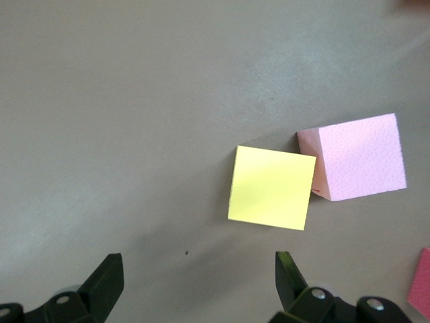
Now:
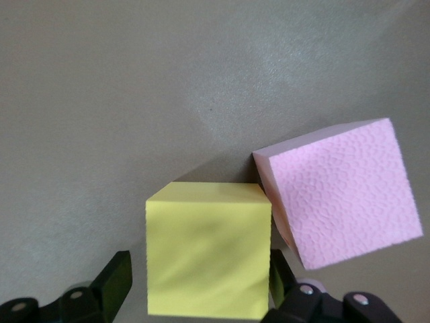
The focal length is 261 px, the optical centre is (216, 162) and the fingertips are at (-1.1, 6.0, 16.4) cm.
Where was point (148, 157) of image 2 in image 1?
[223, 126]
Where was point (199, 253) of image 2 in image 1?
[266, 184]
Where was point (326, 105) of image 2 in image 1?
[352, 106]
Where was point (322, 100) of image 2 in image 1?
[349, 102]
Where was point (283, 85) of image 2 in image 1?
[324, 88]
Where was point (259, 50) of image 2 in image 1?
[311, 62]
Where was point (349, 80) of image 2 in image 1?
[370, 90]
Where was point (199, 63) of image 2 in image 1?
[268, 65]
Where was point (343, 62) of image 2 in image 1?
[368, 78]
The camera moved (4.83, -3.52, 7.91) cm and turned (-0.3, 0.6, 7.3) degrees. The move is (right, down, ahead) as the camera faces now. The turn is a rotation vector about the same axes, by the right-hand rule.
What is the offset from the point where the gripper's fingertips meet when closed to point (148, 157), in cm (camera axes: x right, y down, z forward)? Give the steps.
Match in image 1: (223, 126)
Lens distortion: small
With the camera's turn undone = (223, 126) rotated by (0.3, -0.6, -7.3) degrees = (216, 124)
Disparity in x = 216 - 148 = 68 px
Pixels from centre = 216 - 216 = 0 px
Depth = (focal length * move right - pixels from centre * move ahead) / disparity = (261 * 4.83 - 0 * 7.91) / 68 = (1260.63 - 0) / 68 = 1260.63 / 68 = 18.5 cm
Right of the camera = (x - centre x) * depth / focal length = (148 - 216) * 18.5 / 261 = -4.8 cm
Down from the camera = (y - centre y) * depth / focal length = (157 - 162) * 18.5 / 261 = -0.4 cm
Offset = (right, down, depth) - fingertips = (-4.8, -0.4, 18.5) - (-1.1, 6.0, 16.4) = (-3.7, -6.4, 2.1) cm
Would closing now pinch that exact spot? no
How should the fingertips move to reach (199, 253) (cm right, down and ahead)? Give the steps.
Match in image 1: (266, 184)
Lens distortion: small
With the camera's turn undone = (266, 184) rotated by (0.3, -0.6, -7.3) degrees = (265, 176)
Disparity in y = 176 - 253 = -77 px
Pixels from centre = 176 - 162 = 14 px
Depth = (focal length * move down - pixels from centre * move ahead) / disparity = (261 * (-3.52) - 14 * 7.91) / (-77) = (-918.72 - 110.74) / (-77) = -1029.46 / (-77) = 13.4 cm
Right of the camera = (x - centre x) * depth / focal length = (199 - 216) * 13.4 / 261 = -0.9 cm
Down from the camera = (y - centre y) * depth / focal length = (253 - 162) * 13.4 / 261 = 4.7 cm
Offset = (right, down, depth) - fingertips = (-0.9, 4.7, 13.4) - (-1.1, 6.0, 16.4) = (0.2, -1.3, -3.0) cm
Would closing now pinch that exact spot? maybe
